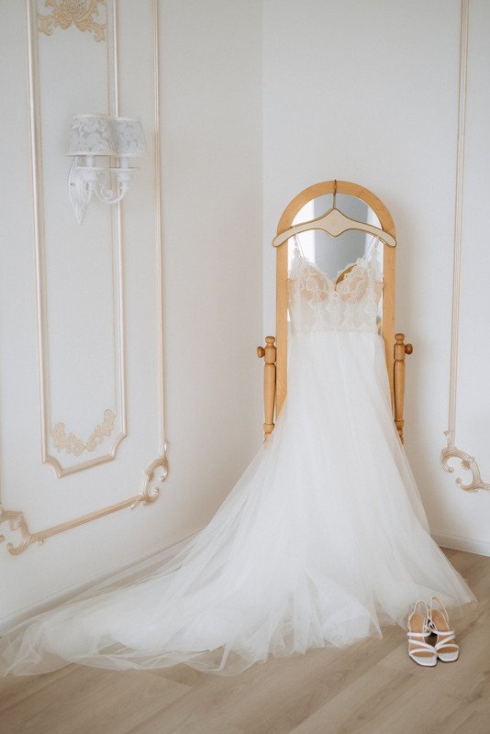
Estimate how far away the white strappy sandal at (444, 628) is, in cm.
298.8
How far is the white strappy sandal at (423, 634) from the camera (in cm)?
296.1
